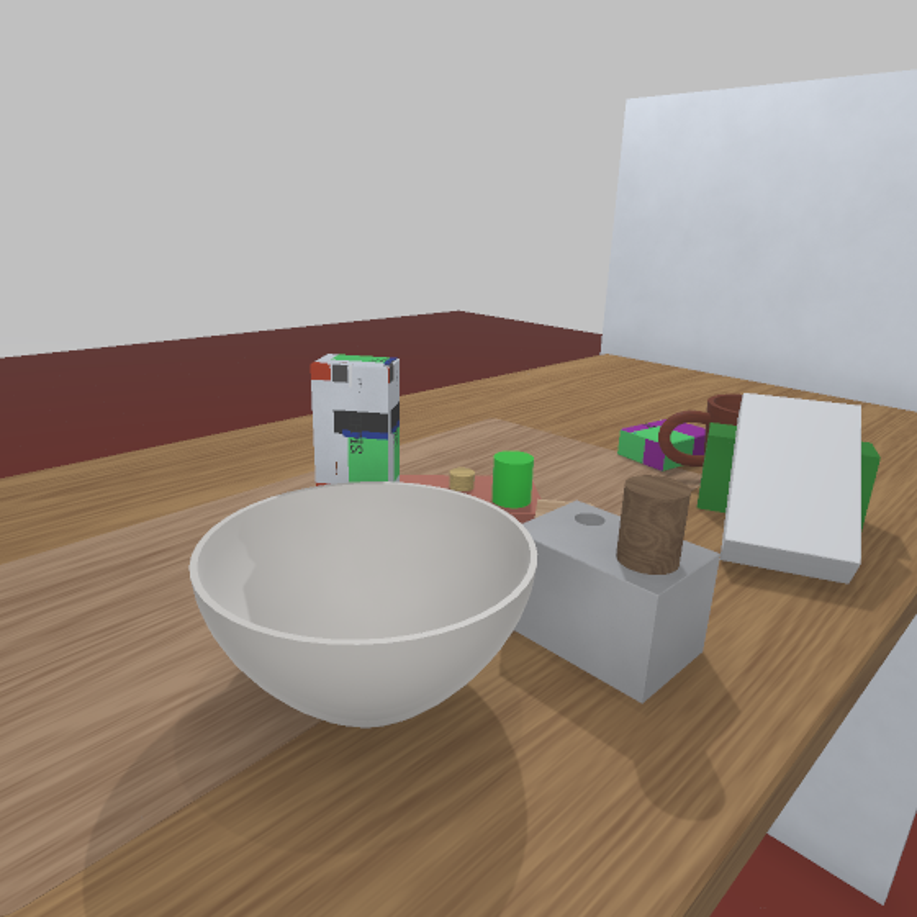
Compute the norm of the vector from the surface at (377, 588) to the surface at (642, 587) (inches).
~5.2 inches
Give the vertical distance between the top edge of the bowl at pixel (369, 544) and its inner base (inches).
~2.8 inches
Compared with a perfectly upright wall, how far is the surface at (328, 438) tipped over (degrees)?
~0°
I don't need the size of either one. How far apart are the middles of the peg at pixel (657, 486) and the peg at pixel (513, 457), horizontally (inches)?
~6.6 inches
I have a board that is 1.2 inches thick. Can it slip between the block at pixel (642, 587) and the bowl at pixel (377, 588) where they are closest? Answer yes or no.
no
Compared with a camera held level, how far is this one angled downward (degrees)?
~20°
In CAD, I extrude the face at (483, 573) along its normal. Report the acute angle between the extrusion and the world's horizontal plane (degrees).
~27°
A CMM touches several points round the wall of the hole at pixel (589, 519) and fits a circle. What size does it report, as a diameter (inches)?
~0.6 inches
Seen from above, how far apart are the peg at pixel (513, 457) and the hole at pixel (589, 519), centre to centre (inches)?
~4.8 inches
